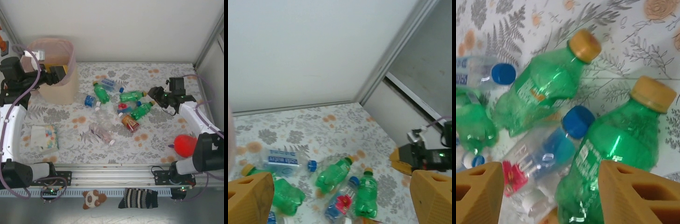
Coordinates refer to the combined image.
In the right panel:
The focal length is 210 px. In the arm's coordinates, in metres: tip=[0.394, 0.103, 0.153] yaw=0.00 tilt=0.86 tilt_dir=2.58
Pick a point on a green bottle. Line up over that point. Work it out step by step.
Green bottle: at (614, 148)
Going straight down, the gripper lands at: (636, 136)
Gap right in the image ~ -0.013 m
Gap up in the image ~ -0.010 m
Image right, in the arm's axes = (cos(yaw), sin(yaw)) = (cos(0.00), sin(0.00)) = (1.000, 0.000)
Image up, in the arm's axes = (-sin(yaw), cos(yaw)) = (0.000, 1.000)
Move = gap right * image right + gap up * image up = -0.013 * (1.000, 0.000) + (-0.010) * (0.000, 1.000) = (-0.013, -0.010) m
New position = tip + move = (0.394, 0.103) + (-0.013, -0.010) = (0.381, 0.093) m
Distance to move = sqrt((-0.013)**2 + (-0.010)**2) = 0.016 m
Already lined up (within 0.02 m)? 0.016 < 0.02, so yes
